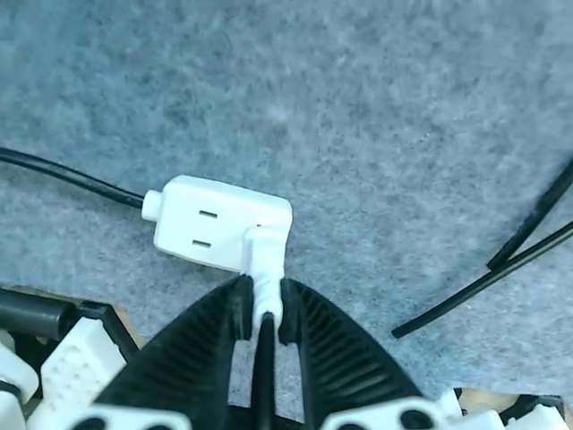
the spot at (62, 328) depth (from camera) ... 16.8 cm
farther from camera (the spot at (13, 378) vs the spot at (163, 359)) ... The spot at (13, 378)
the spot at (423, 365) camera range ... 19.1 cm
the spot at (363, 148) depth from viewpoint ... 13.9 cm
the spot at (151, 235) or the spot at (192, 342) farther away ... The spot at (151, 235)
